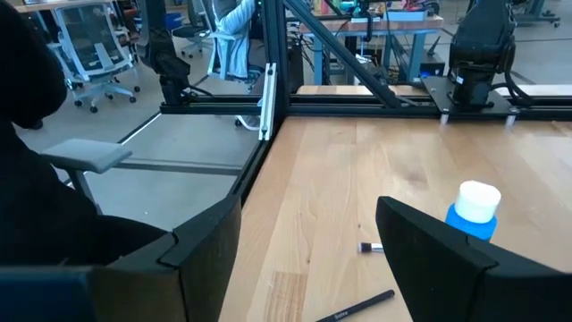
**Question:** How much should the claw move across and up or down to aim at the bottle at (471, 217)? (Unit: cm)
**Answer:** right 13.2 cm and down 6.4 cm

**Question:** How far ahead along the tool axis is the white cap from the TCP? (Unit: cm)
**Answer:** 9.4 cm

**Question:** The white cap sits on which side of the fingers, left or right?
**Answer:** right

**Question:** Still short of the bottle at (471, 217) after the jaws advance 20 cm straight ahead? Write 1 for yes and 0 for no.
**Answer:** 0

